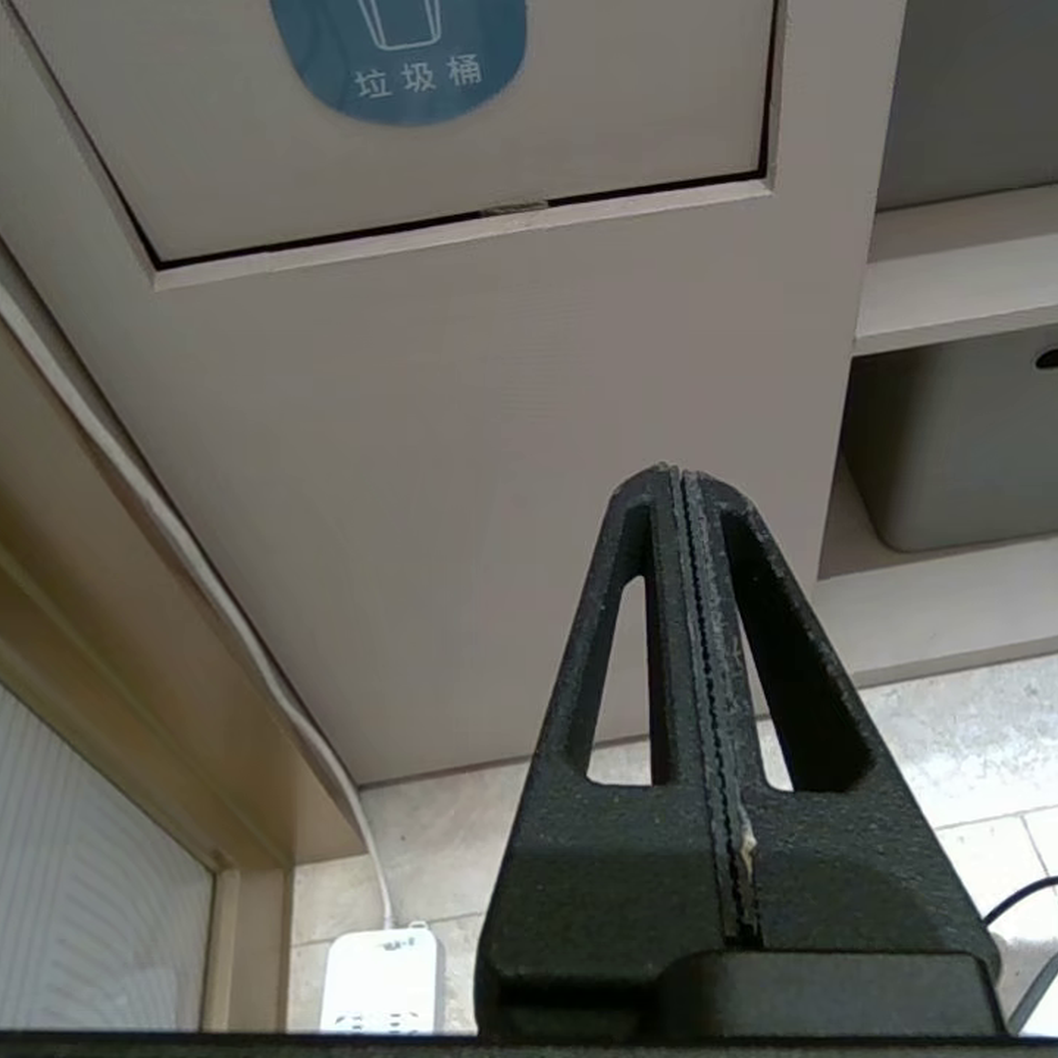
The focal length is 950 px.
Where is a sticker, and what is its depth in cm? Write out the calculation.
Position in the image: (401, 60)
Edges: (293, 63), (520, 63)
Apparent size = 520 - 293 = 227 px
Actual size ~ 9.4 cm
Depth = focal length * actual size / apparent size = 950 * 9.4 / 227 = 39.3 cm
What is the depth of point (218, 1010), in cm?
68.8
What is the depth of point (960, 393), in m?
0.76
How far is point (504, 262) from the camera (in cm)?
46.8
